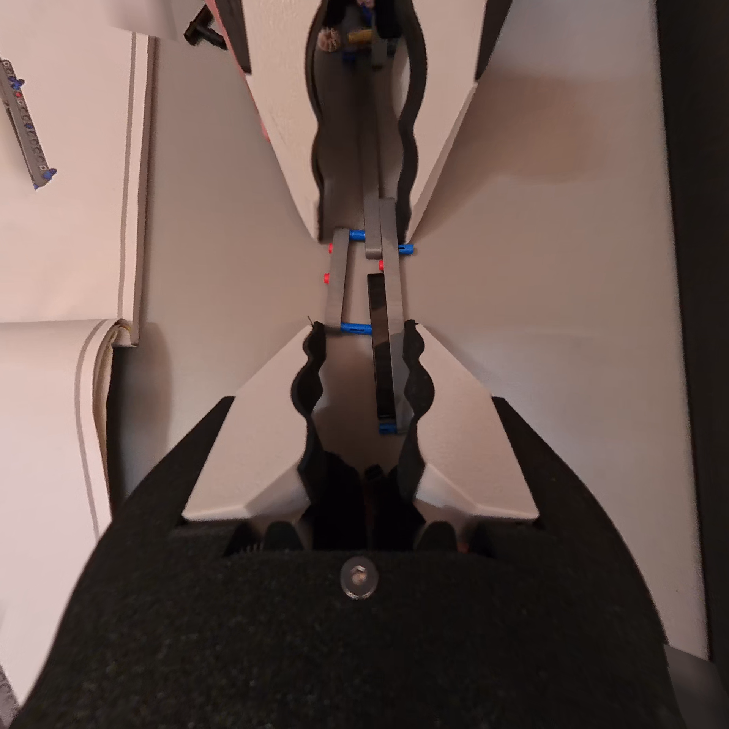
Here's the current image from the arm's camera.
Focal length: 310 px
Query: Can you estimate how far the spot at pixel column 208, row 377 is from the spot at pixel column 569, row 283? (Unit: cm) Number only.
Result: 19
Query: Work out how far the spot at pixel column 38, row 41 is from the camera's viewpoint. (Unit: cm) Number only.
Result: 16
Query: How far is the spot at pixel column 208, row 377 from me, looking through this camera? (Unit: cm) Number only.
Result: 15
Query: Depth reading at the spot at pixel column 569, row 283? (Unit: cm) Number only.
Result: 16
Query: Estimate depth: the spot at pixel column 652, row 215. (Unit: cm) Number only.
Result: 17
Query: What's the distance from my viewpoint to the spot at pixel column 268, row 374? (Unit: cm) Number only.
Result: 10
